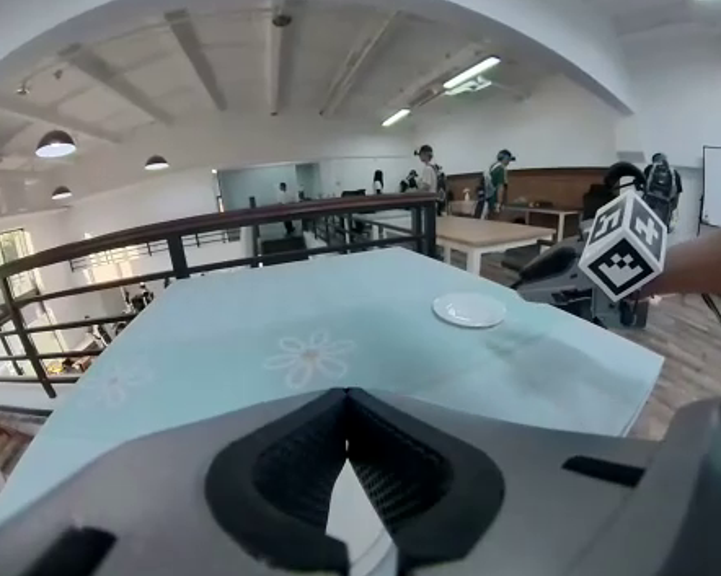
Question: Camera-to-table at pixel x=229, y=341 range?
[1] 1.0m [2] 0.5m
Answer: 2

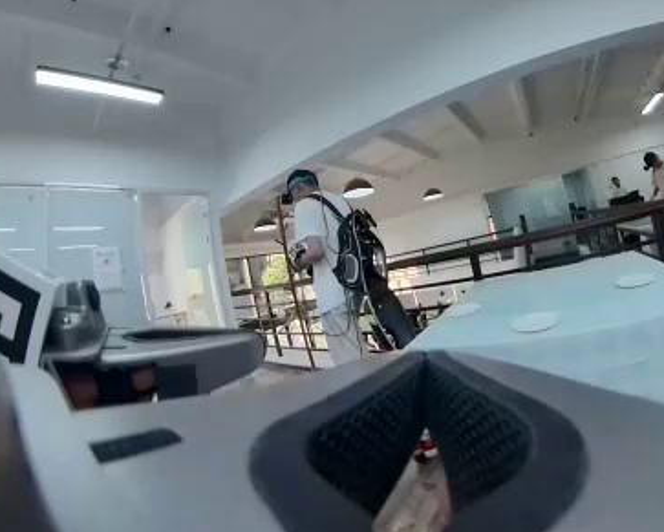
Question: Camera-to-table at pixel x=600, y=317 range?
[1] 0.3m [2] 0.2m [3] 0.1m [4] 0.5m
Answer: 4

